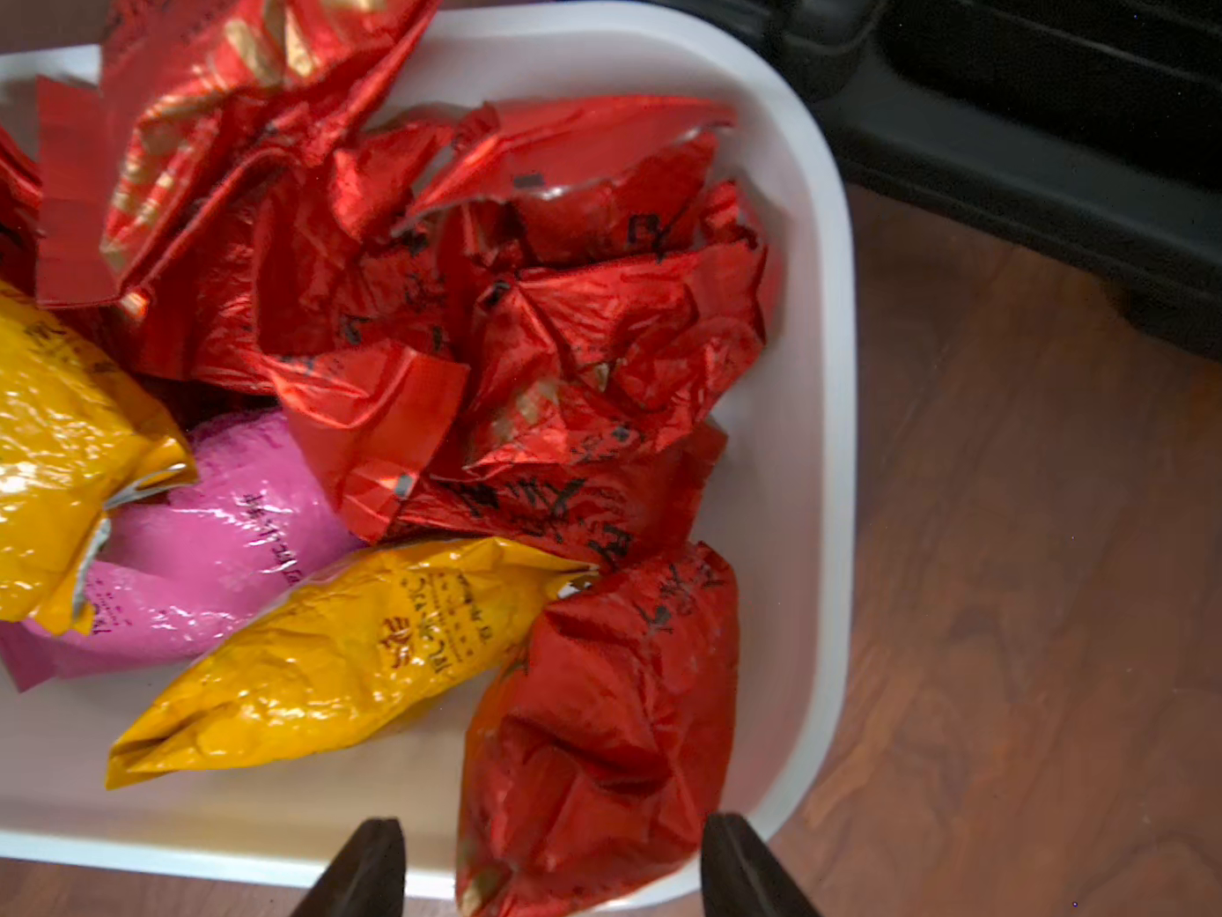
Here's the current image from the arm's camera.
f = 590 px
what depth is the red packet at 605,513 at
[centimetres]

Roughly 13.2 centimetres from the viewpoint.

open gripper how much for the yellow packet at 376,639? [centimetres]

Probably around 3.7 centimetres.

